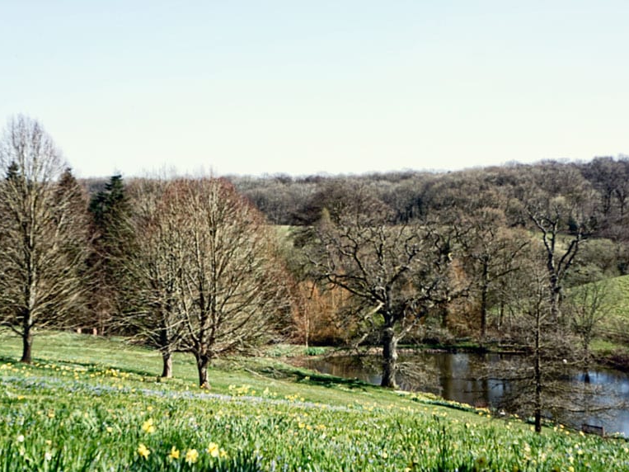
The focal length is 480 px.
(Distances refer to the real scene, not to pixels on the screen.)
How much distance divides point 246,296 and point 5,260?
12293mm

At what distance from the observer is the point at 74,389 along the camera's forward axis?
10067 mm

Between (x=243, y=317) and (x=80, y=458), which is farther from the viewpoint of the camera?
(x=243, y=317)

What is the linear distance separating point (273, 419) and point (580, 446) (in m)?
5.33

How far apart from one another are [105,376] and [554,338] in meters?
18.1

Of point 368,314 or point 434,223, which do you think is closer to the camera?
point 368,314

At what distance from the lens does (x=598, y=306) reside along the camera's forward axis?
52639 mm

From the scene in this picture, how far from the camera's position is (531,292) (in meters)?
24.5

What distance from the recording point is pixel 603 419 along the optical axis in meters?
23.5

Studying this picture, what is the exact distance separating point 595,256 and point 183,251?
76620 mm

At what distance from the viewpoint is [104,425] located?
17.3 ft

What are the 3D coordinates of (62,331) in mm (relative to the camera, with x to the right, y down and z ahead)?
(-24430, 9251, 47264)

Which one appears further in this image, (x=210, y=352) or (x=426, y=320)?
(x=426, y=320)

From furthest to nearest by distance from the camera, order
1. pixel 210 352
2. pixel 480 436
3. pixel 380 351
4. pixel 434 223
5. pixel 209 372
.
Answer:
1. pixel 380 351
2. pixel 434 223
3. pixel 209 372
4. pixel 210 352
5. pixel 480 436

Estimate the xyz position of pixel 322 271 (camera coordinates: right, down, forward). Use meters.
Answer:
(0.59, 2.51, 33.13)

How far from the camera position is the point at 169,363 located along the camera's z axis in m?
24.2

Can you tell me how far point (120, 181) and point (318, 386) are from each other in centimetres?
3651

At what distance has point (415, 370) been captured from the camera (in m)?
32.4

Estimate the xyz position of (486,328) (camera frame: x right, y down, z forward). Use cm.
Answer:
(2108, 1136, 5724)

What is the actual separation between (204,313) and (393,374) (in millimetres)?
15798

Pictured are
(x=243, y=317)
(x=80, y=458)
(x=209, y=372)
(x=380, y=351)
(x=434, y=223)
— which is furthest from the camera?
(x=380, y=351)

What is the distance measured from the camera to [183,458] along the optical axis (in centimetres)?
357

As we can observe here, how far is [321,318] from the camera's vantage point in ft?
183
